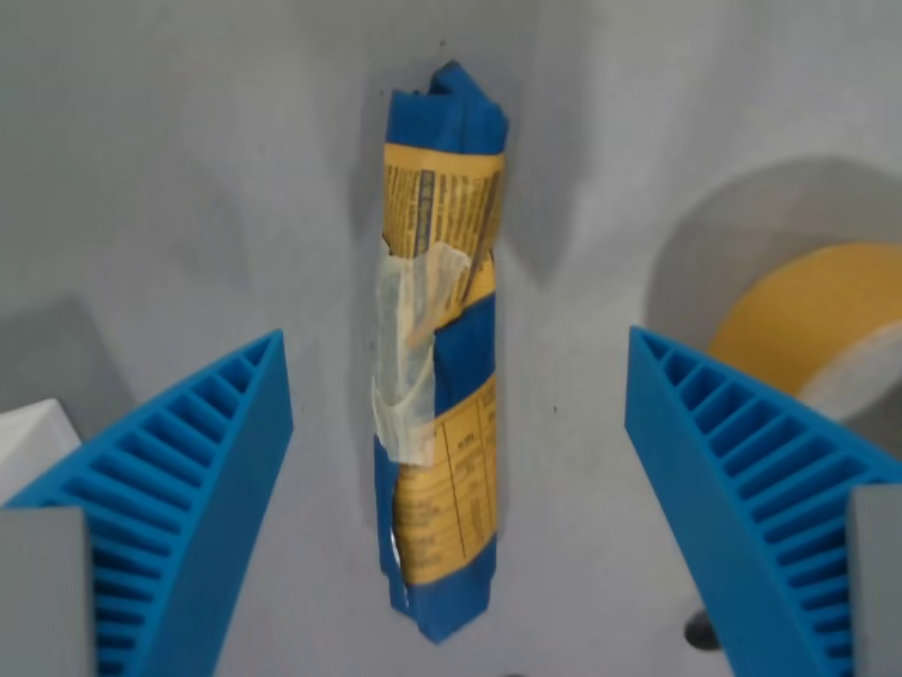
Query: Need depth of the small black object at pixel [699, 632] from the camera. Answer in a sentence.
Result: Its depth is about 0.288 meters.
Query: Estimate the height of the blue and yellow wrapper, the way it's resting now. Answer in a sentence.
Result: Its top is 0.037 meters up.
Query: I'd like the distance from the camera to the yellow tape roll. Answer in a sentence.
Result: It's 0.212 meters away.
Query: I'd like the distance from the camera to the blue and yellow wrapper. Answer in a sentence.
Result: The blue and yellow wrapper sits about 0.193 meters away.
